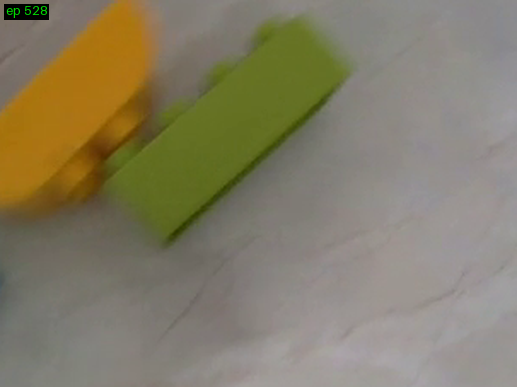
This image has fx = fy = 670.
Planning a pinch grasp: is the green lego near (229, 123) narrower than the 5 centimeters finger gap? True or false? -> True.
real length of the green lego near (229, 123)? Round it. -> Approximately 6 centimeters.
